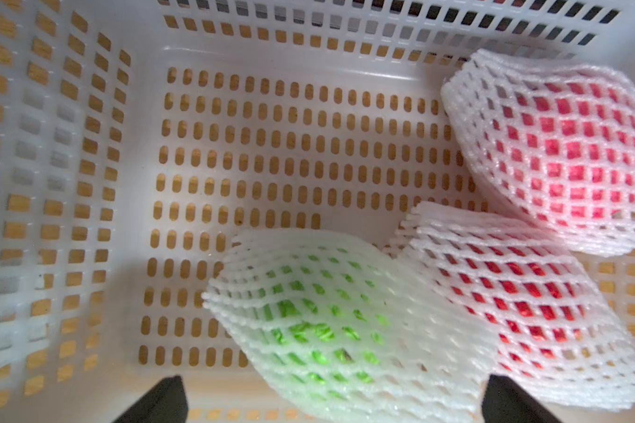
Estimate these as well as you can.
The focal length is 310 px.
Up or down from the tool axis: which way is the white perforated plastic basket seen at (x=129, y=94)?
Up.

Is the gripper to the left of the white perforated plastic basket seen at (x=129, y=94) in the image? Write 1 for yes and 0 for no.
0

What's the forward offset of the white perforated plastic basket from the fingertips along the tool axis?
13 cm.

